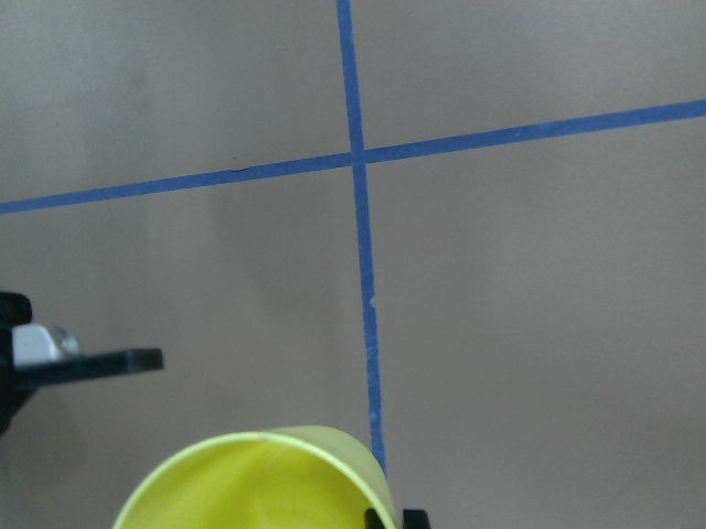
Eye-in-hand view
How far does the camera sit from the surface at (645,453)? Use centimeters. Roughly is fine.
It's roughly 34 cm from the lens.
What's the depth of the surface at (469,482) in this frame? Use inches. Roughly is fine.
Approximately 15 in.
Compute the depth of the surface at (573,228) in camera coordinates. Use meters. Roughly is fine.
Looks like 0.35 m.
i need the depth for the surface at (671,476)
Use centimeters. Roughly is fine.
33 cm or so.
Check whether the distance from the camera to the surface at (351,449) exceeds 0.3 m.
No
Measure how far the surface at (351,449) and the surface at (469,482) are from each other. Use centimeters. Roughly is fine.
About 21 cm, straight-line.
